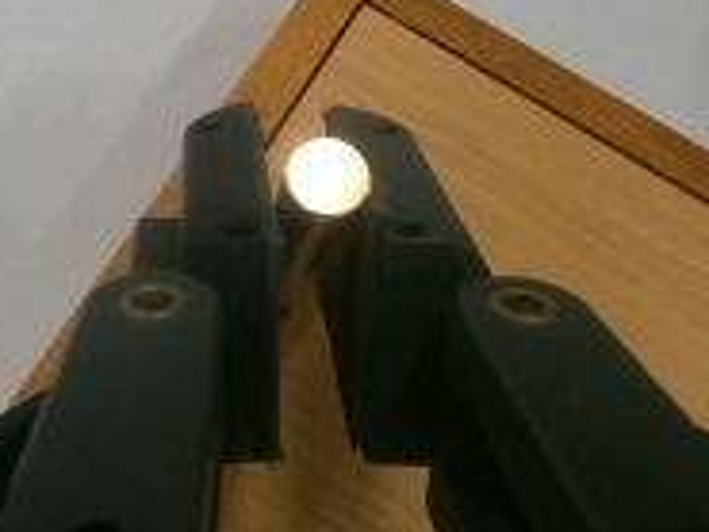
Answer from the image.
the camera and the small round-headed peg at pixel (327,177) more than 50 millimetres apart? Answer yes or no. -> Yes.
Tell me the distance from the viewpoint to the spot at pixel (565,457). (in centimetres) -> Around 6.0 centimetres.
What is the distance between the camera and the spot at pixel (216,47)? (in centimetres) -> Around 14.5 centimetres.
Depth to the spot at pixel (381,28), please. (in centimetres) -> Around 13.8 centimetres.
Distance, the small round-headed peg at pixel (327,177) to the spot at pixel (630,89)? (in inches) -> Around 4.4 inches.
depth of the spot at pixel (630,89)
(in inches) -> Around 7.0 inches.
